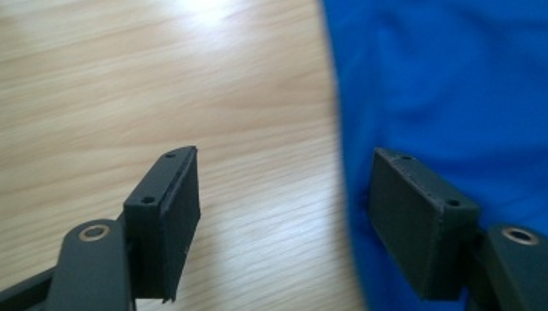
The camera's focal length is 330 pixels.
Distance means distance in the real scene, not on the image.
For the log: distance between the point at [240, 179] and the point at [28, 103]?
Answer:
approximately 10.3 centimeters
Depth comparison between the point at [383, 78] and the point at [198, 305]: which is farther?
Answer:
the point at [383, 78]
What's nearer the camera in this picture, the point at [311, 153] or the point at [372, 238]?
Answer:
the point at [372, 238]
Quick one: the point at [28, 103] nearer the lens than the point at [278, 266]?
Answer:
no
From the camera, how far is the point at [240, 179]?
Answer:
approximately 12.6 centimeters
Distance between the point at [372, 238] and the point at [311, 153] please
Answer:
approximately 4.1 centimeters
